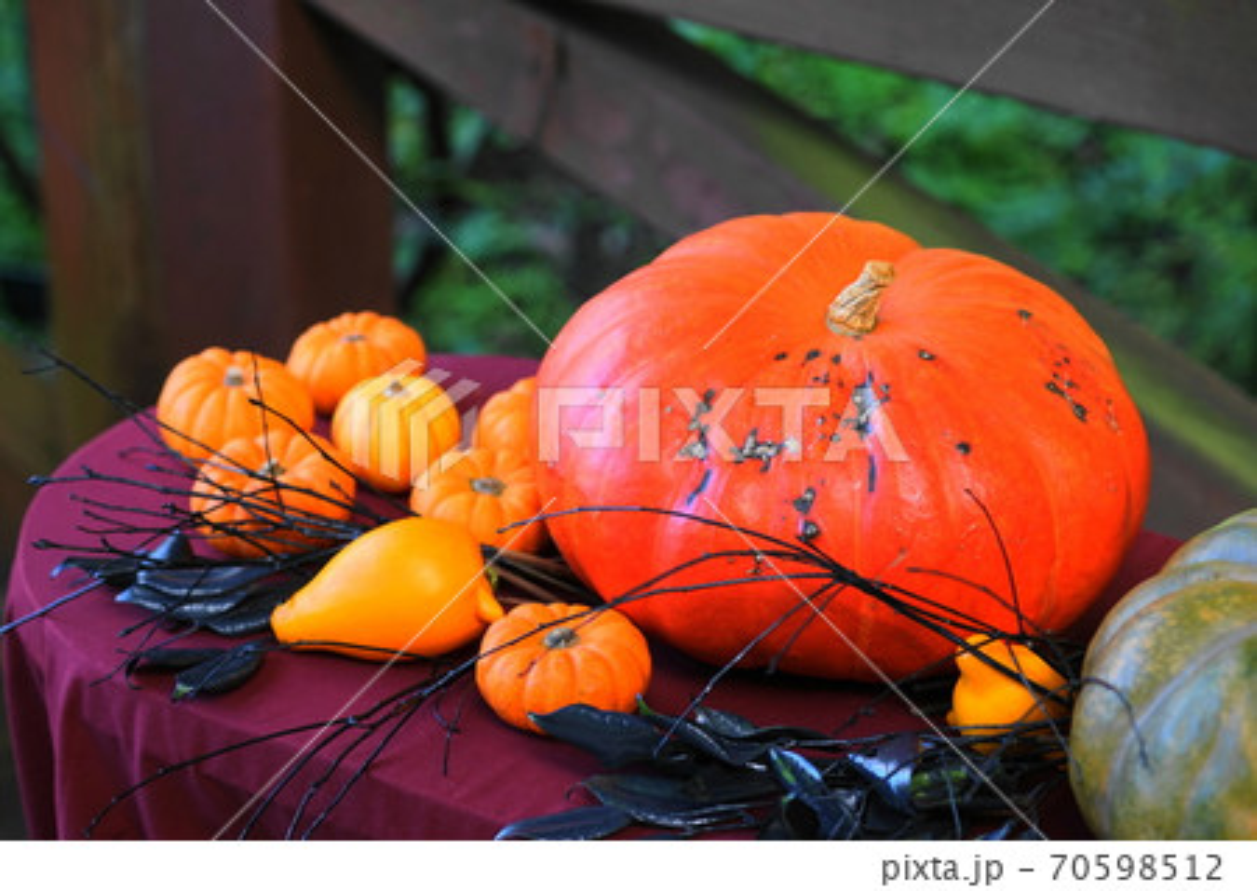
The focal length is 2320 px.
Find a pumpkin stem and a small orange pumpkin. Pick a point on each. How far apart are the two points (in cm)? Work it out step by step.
Pumpkin stem: at (861, 300), depth ≈ 113.1 cm
Small orange pumpkin: at (560, 660), depth ≈ 106.5 cm
Gap across the image ≈ 22.3 cm
Depth gap = 113.1 - 106.5 = 6.6 cm
Distance = √(gap across the image² + depth gap²) = √(22.3² + 6.6²) = 23.3 cm
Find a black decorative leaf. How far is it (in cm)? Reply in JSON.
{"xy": [663, 803], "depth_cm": 100.2}
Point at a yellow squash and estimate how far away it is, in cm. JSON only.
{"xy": [1004, 691], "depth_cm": 103.5}
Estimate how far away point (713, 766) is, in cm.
102.9
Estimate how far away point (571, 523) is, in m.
1.16
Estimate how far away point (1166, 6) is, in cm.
138.6
